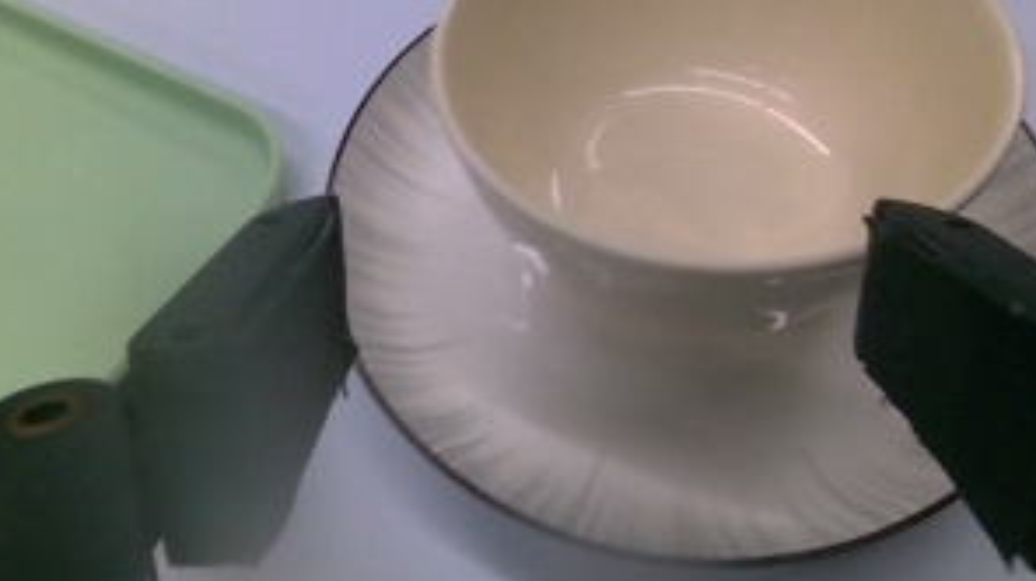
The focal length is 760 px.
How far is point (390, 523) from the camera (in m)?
0.178
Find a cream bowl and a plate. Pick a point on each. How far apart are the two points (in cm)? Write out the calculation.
Cream bowl: at (729, 57), depth ~ 21.0 cm
Plate: at (719, 449), depth ~ 17.4 cm
Gap across the image ~ 9.7 cm
Depth gap = 21.0 - 17.4 = 3.6 cm
Total distance = sqrt(gap across the image**2 + depth gap**2) = sqrt(9.7**2 + 3.6**2) = 10.3 cm
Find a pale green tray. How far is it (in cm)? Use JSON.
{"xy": [26, 176], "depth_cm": 24.5}
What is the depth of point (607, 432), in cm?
18.0
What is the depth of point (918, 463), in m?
0.160
